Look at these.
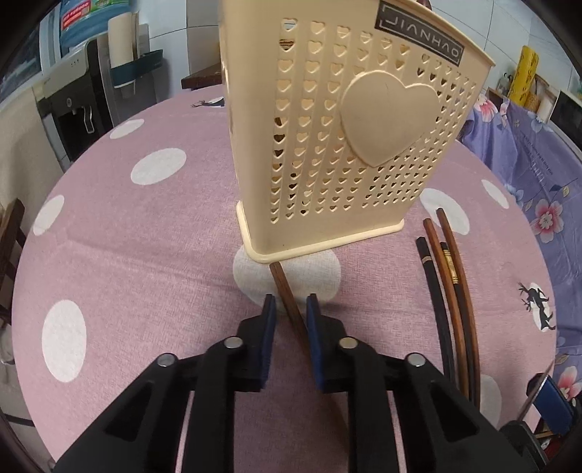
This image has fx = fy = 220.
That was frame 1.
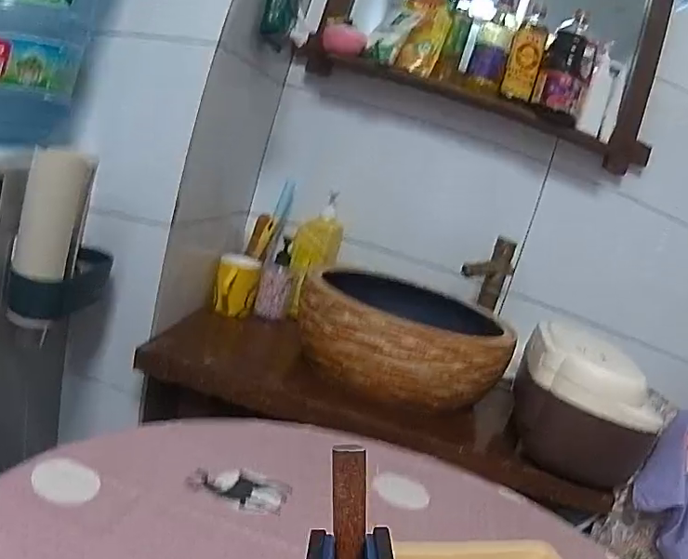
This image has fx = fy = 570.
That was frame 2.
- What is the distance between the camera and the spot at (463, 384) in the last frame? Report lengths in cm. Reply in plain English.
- I'd estimate 86.0 cm.
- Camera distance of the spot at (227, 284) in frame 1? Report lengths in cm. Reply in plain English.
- 13.5 cm or so.
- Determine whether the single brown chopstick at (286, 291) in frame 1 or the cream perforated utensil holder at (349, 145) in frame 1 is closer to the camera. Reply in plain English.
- The cream perforated utensil holder is closer to the camera.
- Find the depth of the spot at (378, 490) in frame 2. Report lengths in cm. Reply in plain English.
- Close to 62.9 cm.
